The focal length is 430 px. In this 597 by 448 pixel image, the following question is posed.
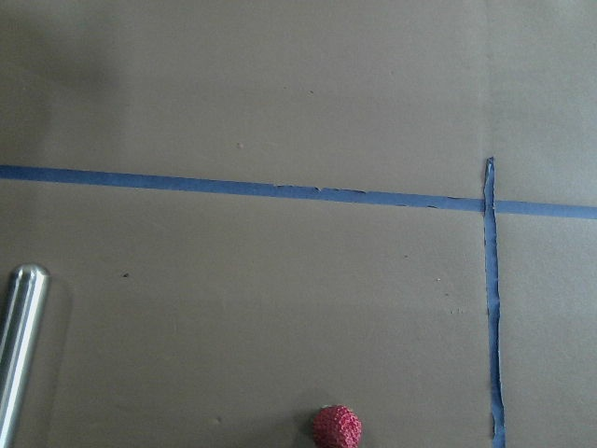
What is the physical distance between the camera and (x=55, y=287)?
0.287 metres

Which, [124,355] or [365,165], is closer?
[124,355]

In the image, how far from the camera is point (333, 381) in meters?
0.297

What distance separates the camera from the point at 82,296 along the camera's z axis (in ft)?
0.946

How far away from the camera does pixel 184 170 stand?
0.312m

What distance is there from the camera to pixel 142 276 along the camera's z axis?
11.63 inches

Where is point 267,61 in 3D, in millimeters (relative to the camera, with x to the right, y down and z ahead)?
(-25, -128, 335)

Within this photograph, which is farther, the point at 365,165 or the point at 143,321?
the point at 365,165

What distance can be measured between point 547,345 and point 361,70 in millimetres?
251

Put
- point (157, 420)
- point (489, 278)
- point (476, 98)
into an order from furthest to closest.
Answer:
point (476, 98)
point (489, 278)
point (157, 420)

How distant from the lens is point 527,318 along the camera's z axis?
1.055ft

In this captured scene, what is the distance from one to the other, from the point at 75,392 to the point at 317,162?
0.739 feet

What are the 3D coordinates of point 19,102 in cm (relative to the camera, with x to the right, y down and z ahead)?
(-19.9, -8.8, 30.7)

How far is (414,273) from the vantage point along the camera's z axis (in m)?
0.318

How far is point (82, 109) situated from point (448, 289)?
29.6 centimetres

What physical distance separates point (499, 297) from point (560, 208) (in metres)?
0.089

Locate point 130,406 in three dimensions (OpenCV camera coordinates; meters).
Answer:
(-0.109, 0.116, 0.280)

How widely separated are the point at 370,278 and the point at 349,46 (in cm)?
18.5

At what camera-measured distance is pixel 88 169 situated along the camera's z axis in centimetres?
30.4

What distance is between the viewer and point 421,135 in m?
0.339

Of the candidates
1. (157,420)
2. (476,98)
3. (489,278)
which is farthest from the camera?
(476,98)

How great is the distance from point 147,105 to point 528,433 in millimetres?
360
